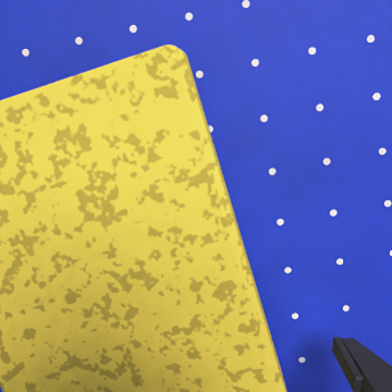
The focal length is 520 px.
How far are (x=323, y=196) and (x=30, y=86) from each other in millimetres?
90

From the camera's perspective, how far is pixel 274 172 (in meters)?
0.151

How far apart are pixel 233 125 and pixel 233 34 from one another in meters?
0.025

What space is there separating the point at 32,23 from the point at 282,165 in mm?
81

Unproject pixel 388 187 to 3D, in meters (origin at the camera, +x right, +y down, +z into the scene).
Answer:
(0.055, -0.002, 0.152)

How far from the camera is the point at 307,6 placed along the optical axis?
0.457 ft

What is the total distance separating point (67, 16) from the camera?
140 mm

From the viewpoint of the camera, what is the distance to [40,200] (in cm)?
11.2

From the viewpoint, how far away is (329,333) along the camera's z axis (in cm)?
16.4

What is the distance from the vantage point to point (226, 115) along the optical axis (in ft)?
0.481

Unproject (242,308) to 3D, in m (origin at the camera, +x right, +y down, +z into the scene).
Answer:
(0.010, 0.026, 0.118)

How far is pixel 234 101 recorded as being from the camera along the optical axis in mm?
146

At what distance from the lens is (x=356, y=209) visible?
0.503 ft

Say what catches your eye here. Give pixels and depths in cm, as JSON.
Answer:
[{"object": "sponge", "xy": [96, 235], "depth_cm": 11.4}]
